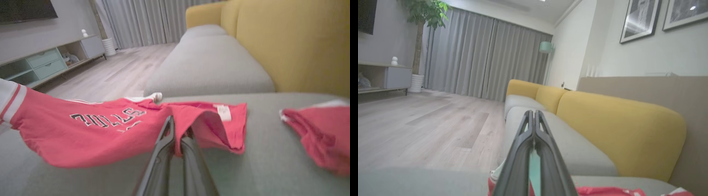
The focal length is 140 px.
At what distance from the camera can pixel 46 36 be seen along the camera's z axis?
196.0 cm

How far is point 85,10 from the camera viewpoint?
262.6 centimetres

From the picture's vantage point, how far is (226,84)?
518mm

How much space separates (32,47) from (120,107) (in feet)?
8.272

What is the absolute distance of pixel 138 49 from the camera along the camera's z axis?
3286mm

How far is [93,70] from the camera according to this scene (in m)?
2.244

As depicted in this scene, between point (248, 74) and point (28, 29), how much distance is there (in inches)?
110.20

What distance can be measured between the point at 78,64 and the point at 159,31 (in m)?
2.023

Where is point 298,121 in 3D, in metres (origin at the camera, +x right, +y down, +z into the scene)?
(0.203, 0.020, 0.214)

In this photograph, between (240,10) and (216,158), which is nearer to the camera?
(216,158)

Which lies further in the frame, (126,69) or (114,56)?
(114,56)

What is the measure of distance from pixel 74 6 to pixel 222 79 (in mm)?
3313

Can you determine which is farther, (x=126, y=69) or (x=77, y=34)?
(x=77, y=34)

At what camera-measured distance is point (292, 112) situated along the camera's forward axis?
0.763 feet

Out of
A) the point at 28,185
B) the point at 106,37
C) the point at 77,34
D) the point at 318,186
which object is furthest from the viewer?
the point at 106,37

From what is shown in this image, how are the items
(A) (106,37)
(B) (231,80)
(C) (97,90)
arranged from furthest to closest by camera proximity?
(A) (106,37) → (C) (97,90) → (B) (231,80)

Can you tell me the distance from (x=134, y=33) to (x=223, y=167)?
3.952 metres

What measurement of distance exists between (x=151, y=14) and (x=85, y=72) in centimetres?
207.1

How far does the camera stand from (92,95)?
4.679 feet

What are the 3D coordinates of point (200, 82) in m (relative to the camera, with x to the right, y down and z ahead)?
(0.104, -0.110, 0.548)

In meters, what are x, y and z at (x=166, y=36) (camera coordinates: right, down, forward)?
(-0.222, -1.819, 3.335)

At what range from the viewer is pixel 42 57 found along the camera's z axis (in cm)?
164.2

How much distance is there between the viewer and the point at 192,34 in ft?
5.407
